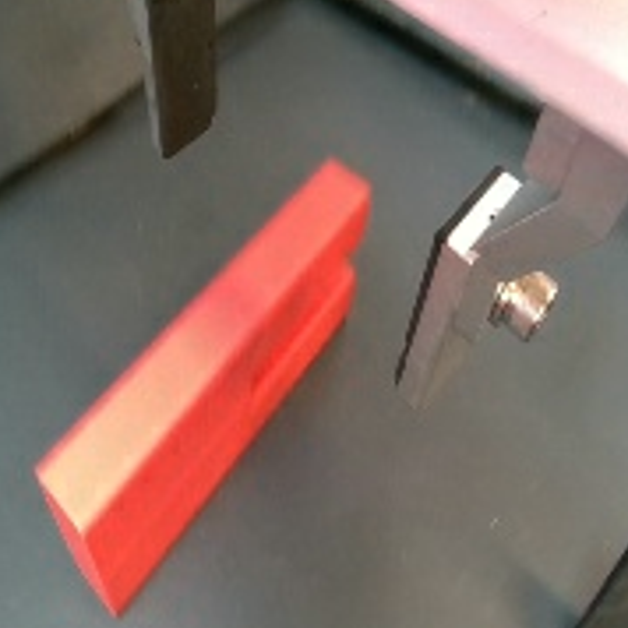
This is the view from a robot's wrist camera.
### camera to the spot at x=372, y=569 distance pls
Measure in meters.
Depth: 0.145m.

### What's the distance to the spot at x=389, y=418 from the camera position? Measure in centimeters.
I'd say 16.9cm.

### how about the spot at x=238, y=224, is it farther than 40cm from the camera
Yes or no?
No

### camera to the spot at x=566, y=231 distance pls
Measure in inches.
It's roughly 3.8in from the lens.

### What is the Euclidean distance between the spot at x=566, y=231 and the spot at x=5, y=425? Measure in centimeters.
Straight line: 14.6cm.

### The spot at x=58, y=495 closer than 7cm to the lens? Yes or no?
No

